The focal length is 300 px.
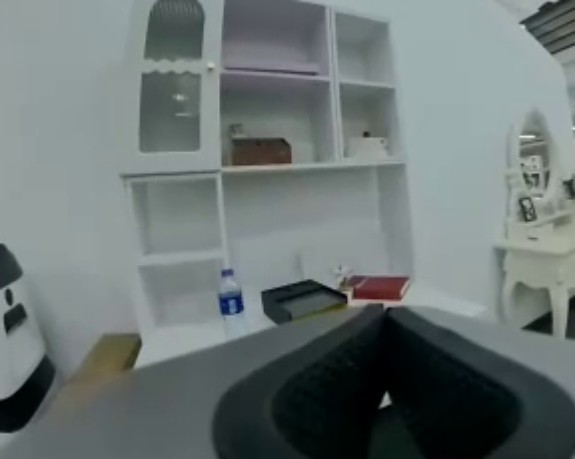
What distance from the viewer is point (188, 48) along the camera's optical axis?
0.886 m

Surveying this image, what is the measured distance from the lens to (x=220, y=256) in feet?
3.222

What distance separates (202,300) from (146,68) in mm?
819

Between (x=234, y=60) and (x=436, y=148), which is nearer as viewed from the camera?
(x=234, y=60)

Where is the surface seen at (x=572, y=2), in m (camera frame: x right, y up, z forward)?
(4.180, 3.400, 2.341)

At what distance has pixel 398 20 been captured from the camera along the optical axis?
4.209 feet

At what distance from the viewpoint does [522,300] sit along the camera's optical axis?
4.883ft

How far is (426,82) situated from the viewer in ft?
4.365

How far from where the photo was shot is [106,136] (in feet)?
3.628

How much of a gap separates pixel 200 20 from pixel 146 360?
3.396 ft

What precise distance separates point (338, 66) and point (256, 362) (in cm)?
140.7

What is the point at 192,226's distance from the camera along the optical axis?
1.220 m

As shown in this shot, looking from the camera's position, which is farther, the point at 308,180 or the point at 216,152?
the point at 308,180

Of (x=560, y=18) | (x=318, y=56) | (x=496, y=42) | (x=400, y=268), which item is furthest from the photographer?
(x=560, y=18)

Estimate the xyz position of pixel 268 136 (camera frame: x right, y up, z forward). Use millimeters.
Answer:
(-89, 376, 1227)

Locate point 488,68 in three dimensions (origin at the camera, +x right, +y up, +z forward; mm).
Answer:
(1246, 1015, 1435)

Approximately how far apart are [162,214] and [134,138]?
37.2cm

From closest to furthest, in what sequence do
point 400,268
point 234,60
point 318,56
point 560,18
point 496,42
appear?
point 234,60 < point 318,56 < point 400,268 < point 496,42 < point 560,18

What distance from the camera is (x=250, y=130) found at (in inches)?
47.58

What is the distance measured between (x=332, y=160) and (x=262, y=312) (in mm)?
602

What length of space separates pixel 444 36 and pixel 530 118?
2.884 ft

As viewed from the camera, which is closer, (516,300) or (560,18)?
(516,300)

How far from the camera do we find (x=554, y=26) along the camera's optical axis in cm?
276.7
